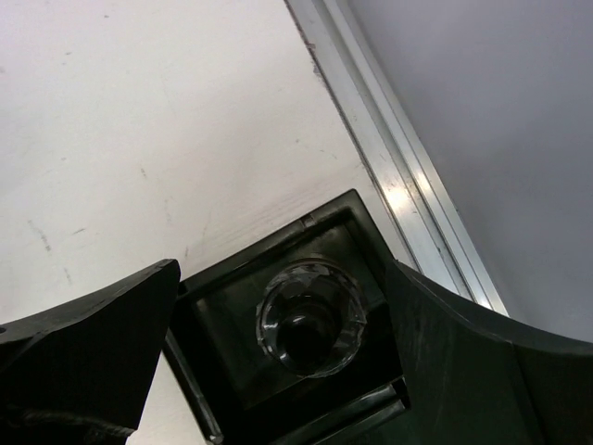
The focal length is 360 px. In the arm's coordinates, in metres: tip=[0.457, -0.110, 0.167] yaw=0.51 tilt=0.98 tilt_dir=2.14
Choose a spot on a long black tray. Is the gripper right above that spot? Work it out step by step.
Long black tray: pixel (306, 218)
Going straight down, the gripper lands at: (292, 267)
Gap right in the image ≈ 0.006 m
Gap up in the image ≈ 0.029 m
Image right, in the arm's axes = (cos(yaw), sin(yaw)) = (cos(0.51), sin(0.51)) = (0.873, 0.488)
Image up, in the arm's axes = (-sin(yaw), cos(yaw)) = (-0.488, 0.873)
Move = gap right × image right + gap up × image up = 0.006 × (0.873, 0.488) + 0.029 × (-0.488, 0.873) = (-0.009, 0.028) m
Target = tip + move = (0.457, -0.110) + (-0.009, 0.028) = (0.448, -0.082) m
Length of the move = √((-0.009)² + 0.028²) = 0.029 m
Lined up (within 0.02 m)? 0.029 ≥ 0.02, so no
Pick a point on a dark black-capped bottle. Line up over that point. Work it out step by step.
Dark black-capped bottle: pixel (310, 320)
Going straight down, the gripper lands at: (292, 267)
Gap right in the image ≈ 0.012 m
Gap up in the image ≈ -0.024 m
Image right, in the arm's axes = (cos(yaw), sin(yaw)) = (cos(0.51), sin(0.51)) = (0.873, 0.488)
Image up, in the arm's axes = (-sin(yaw), cos(yaw)) = (-0.488, 0.873)
Move = gap right × image right + gap up × image up = 0.012 × (0.873, 0.488) + (-0.024) × (-0.488, 0.873) = (0.022, -0.015) m
Target = tip + move = (0.457, -0.110) + (0.022, -0.015) = (0.479, -0.125) m
Length of the move = √(0.022² + (-0.015)²) = 0.027 m
Lined up already (within 0.02 m)? 0.027 ≥ 0.02, so no
